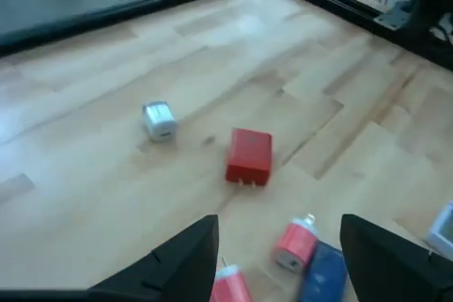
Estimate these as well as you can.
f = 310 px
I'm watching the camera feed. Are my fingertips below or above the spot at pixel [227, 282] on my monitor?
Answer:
above
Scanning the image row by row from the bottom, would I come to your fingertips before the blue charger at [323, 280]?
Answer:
no
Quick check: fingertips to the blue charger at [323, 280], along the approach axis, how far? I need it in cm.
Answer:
10.8 cm
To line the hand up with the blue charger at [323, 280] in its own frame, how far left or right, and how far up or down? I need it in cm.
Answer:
right by 4.6 cm, down by 11.3 cm
